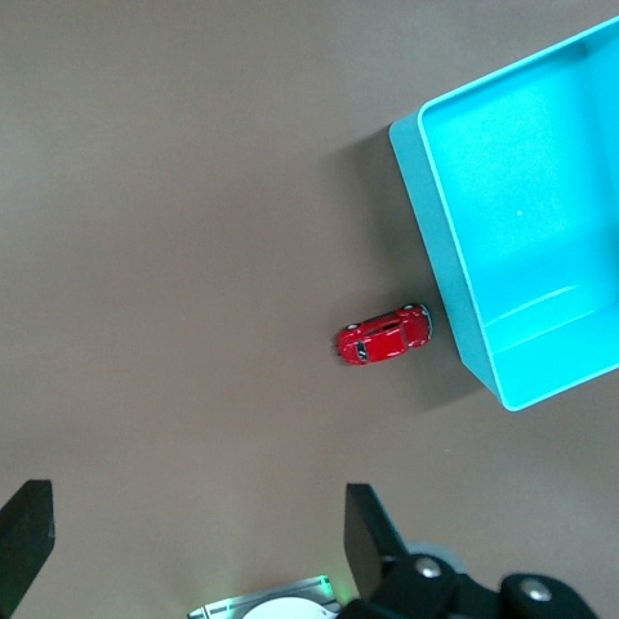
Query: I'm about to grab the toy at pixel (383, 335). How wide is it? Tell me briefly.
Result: Close to 1.9 inches.
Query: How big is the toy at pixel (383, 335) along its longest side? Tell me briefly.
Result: Looks like 4.4 inches.
